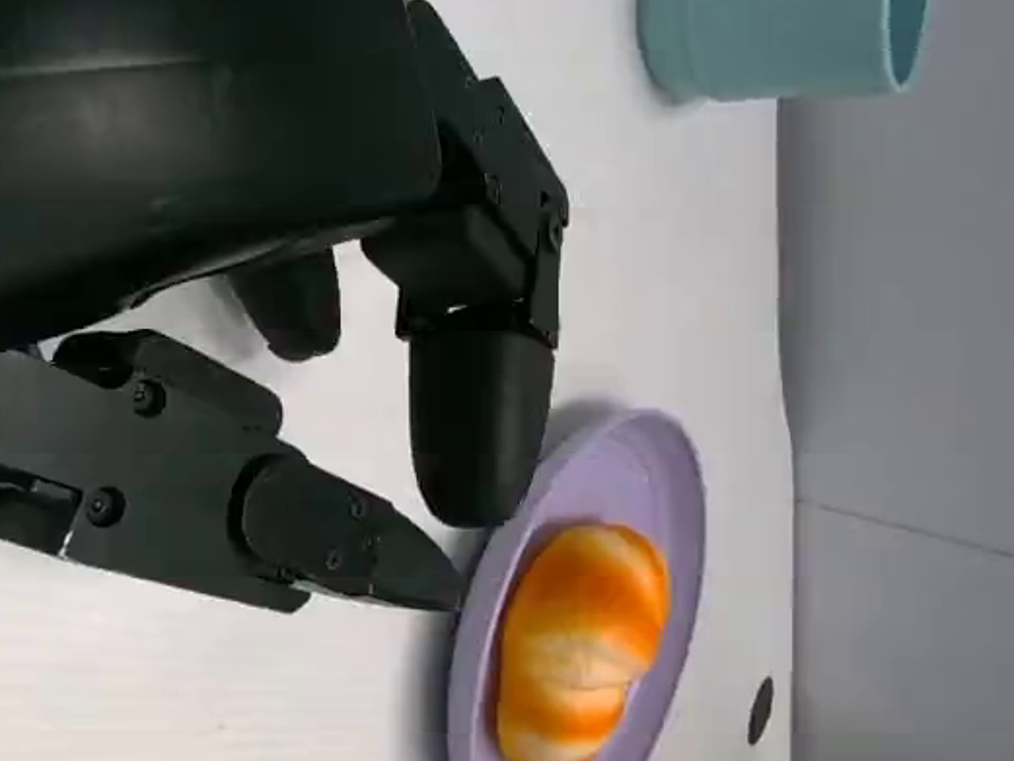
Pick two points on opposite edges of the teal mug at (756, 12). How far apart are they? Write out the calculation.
Real size ≈ 10.9 cm
Edges: (639, 12), (925, 12)
Size in the image = 925 - 639 = 286 px
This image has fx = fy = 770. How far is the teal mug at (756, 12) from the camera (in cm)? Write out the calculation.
Distance = focal length * real size / size in the image = 770 * 10.9 / 286 = 29.3 cm
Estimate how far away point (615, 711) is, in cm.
29.1
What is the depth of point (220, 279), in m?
0.186
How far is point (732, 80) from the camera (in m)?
0.302
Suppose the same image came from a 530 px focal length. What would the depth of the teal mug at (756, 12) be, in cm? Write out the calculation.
Distance = focal length * real size / size in the image = 530 * 10.9 / 286 = 20.2 cm
